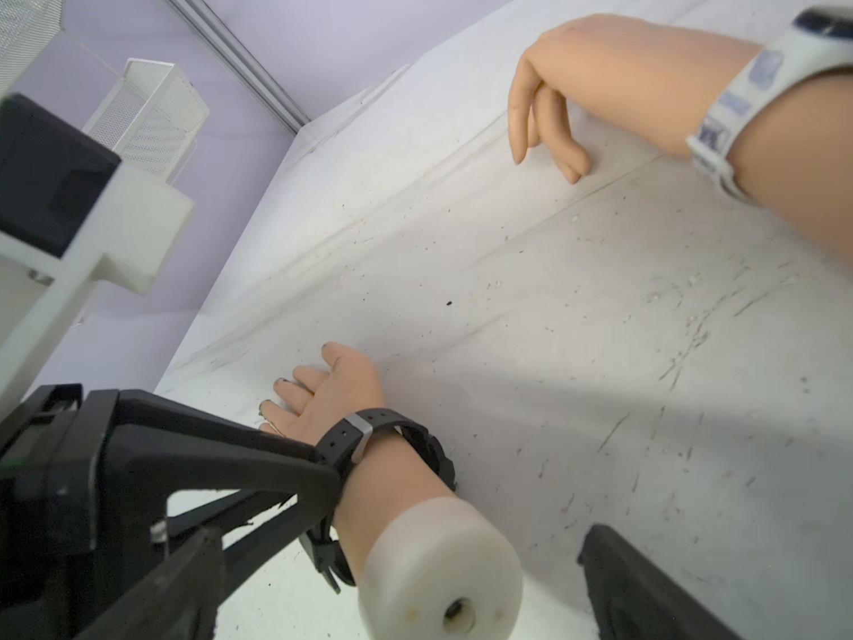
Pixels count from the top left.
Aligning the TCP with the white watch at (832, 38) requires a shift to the right.
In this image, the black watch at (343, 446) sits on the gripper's left.
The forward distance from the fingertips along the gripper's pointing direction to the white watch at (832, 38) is 6.4 cm.
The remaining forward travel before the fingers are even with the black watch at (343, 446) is 6.1 cm.
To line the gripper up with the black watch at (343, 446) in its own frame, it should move 2.5 cm left and 2.5 cm down.
